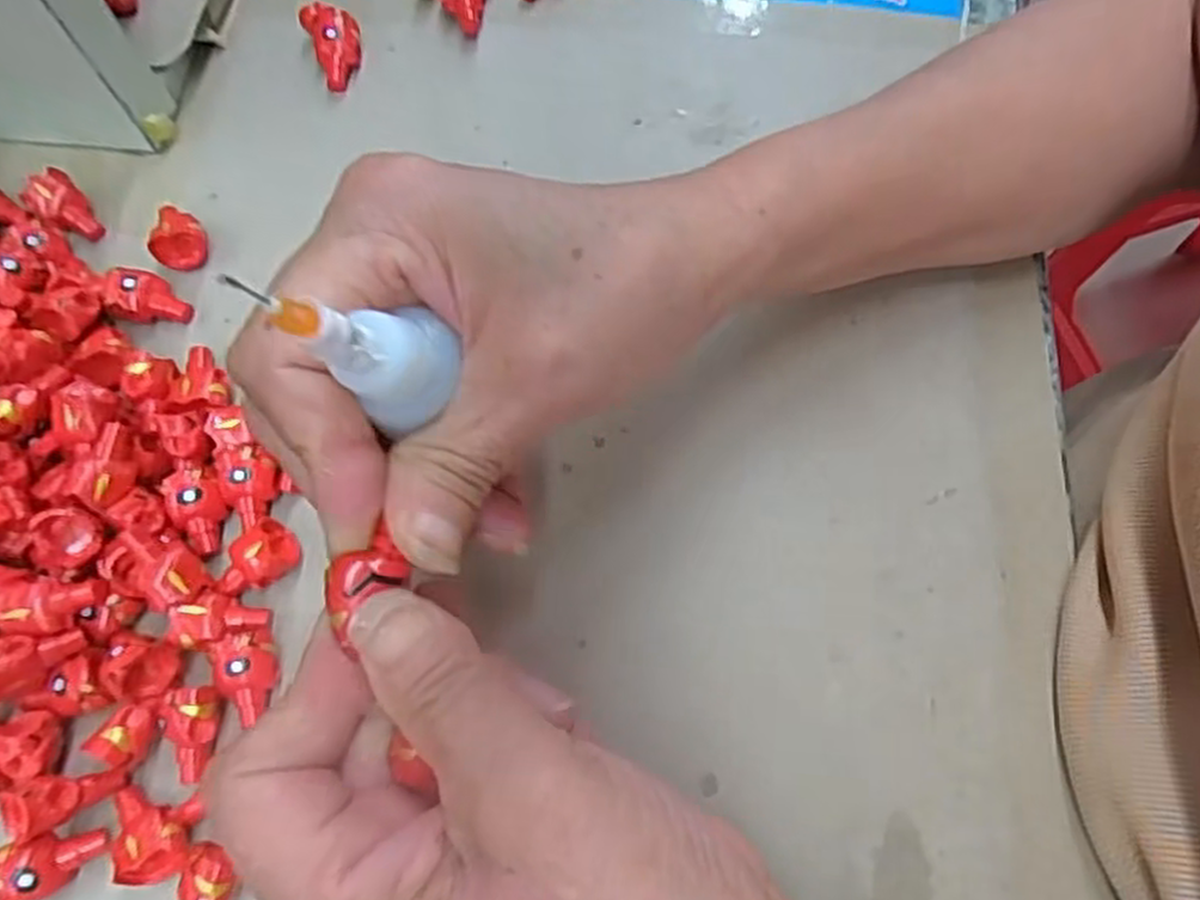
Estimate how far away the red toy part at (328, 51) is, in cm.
32.3
